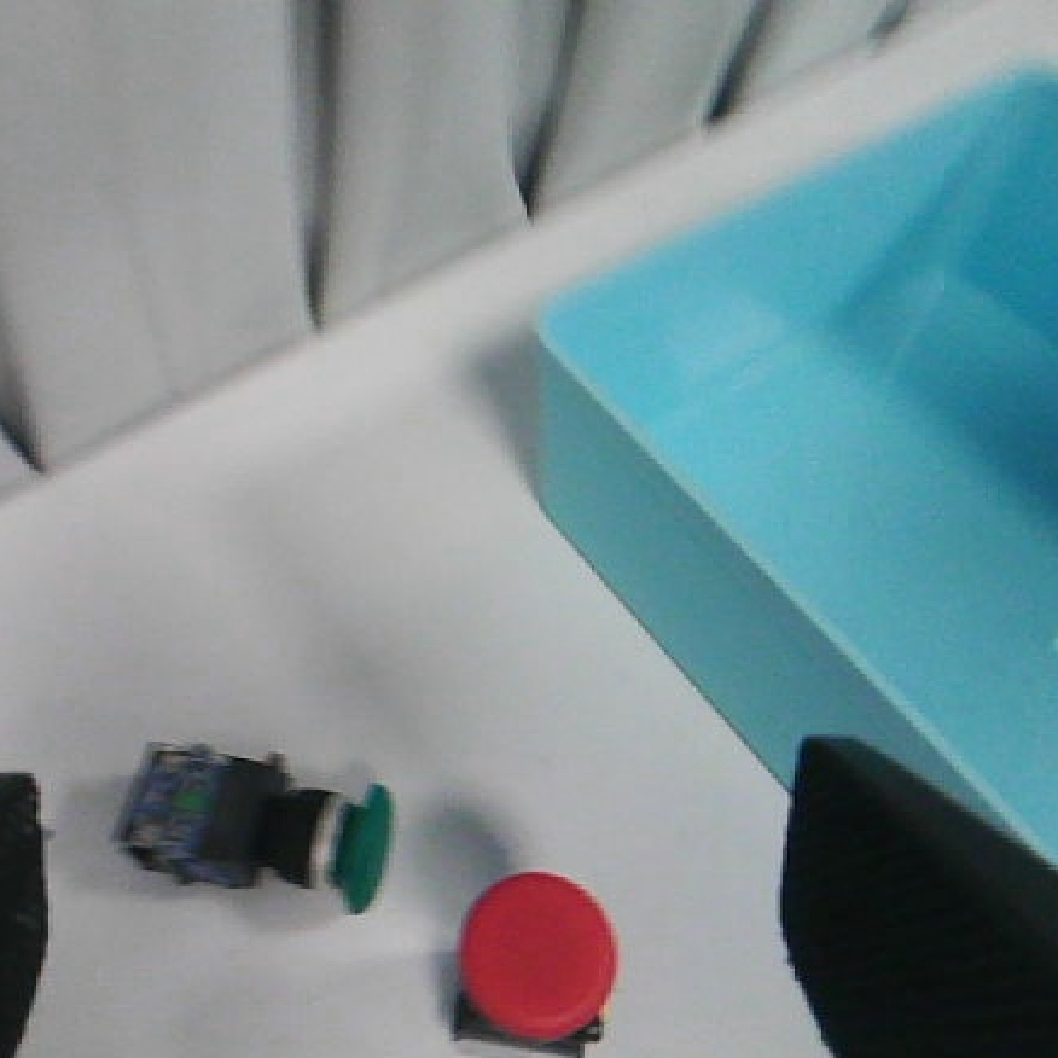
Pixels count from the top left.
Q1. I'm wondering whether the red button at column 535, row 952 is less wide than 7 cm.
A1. yes

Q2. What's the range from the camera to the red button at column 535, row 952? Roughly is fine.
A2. That's 11 in.

